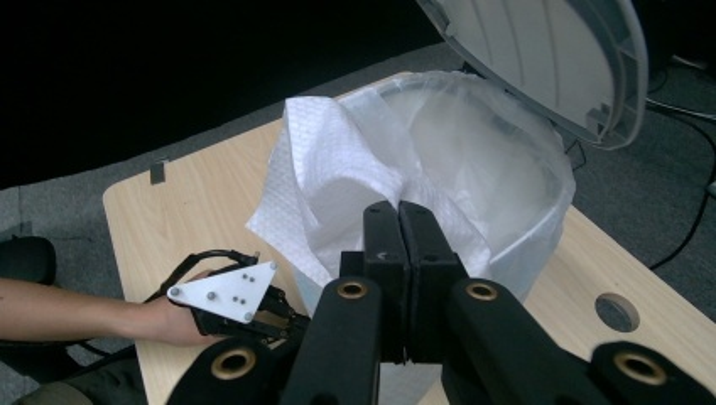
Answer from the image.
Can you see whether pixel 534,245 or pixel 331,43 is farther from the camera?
pixel 331,43
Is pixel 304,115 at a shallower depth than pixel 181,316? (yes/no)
yes
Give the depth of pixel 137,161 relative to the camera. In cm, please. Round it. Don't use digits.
one hundred forty-eight centimetres
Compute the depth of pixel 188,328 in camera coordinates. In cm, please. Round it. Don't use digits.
thirty-eight centimetres
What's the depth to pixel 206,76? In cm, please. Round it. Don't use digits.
one hundred twenty-nine centimetres
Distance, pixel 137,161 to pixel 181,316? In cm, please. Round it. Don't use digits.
one hundred thirty-four centimetres
